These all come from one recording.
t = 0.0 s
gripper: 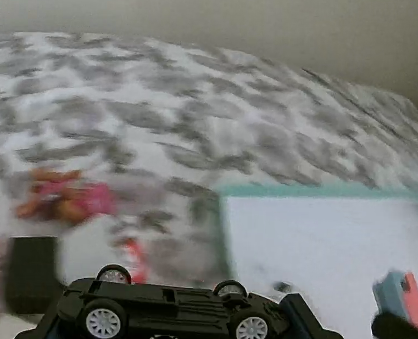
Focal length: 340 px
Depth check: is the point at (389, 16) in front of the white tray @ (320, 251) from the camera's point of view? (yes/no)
no
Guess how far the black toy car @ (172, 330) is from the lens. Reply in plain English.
The black toy car @ (172, 330) has a depth from the camera of 3.3 in.
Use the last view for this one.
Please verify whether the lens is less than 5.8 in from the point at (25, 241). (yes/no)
no
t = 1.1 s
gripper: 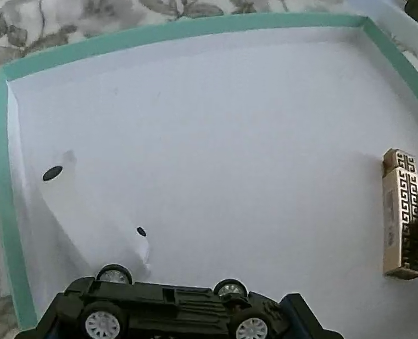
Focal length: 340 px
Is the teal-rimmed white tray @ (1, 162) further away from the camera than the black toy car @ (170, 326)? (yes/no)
yes
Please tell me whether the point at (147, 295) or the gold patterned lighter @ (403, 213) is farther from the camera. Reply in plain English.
Between the gold patterned lighter @ (403, 213) and the point at (147, 295), the one that lies farther from the camera is the gold patterned lighter @ (403, 213).
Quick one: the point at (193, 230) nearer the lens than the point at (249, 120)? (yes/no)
yes
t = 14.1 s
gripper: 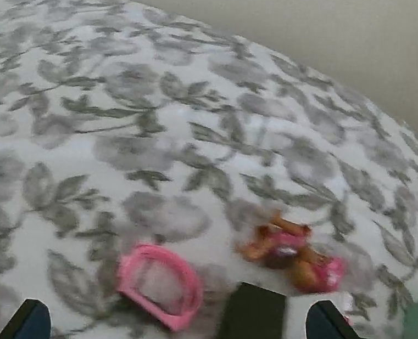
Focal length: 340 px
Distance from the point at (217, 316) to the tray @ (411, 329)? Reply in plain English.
The distance of the tray @ (411, 329) from the point at (217, 316) is about 6.7 in.
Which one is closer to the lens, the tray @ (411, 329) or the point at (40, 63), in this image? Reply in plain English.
In the comparison between the tray @ (411, 329) and the point at (40, 63), the closer to the camera is the tray @ (411, 329).
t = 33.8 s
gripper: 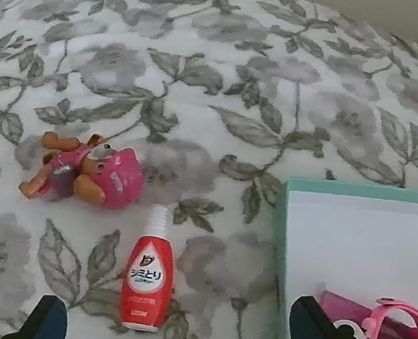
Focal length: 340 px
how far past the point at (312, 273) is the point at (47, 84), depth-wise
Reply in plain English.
The additional distance from the camera to the point at (47, 84), beyond the point at (312, 273), is 2.3 in.
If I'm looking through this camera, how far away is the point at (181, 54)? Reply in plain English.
From the lens, the point at (181, 54) is about 11.4 in away.
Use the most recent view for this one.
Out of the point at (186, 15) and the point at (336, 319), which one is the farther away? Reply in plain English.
As for the point at (186, 15) and the point at (336, 319), the farther away is the point at (186, 15).
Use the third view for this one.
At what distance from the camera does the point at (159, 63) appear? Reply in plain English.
Relative to the camera, the point at (159, 63) sits at a depth of 15.5 in.
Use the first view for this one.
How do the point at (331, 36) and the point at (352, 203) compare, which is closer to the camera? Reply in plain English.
For the point at (331, 36) versus the point at (352, 203), closer to the camera is the point at (352, 203).
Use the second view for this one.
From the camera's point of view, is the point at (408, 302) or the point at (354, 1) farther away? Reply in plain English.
Of the point at (354, 1) and the point at (408, 302), the one sitting further away is the point at (354, 1).
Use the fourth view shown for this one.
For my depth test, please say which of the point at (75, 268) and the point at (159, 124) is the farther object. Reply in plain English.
Of the point at (75, 268) and the point at (159, 124), the camera is farther from the point at (159, 124).
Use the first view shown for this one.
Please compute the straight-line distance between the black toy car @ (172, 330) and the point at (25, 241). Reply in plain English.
From the black toy car @ (172, 330) to the point at (25, 241) it is 7.0 in.
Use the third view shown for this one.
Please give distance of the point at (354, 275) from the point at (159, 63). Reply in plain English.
The point at (354, 275) and the point at (159, 63) sit about 12.4 in from each other.
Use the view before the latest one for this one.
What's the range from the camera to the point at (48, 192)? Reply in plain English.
The z-distance from the camera to the point at (48, 192) is 9.9 in.
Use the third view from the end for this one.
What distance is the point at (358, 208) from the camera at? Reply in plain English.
The distance from the camera to the point at (358, 208) comes out to 7.2 in.
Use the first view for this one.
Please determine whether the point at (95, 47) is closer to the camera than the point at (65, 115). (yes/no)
no
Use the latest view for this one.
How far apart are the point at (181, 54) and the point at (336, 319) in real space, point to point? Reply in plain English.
The point at (181, 54) and the point at (336, 319) sit about 9.6 in from each other.
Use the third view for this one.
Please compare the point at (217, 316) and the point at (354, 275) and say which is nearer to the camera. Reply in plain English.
Of the point at (217, 316) and the point at (354, 275), the shallower in depth is the point at (217, 316).
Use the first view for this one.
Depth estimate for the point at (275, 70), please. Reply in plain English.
The point at (275, 70) lies at roughly 18.9 in from the camera.
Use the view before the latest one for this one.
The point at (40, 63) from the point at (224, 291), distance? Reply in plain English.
From the point at (40, 63) to the point at (224, 291) it is 13.2 in.
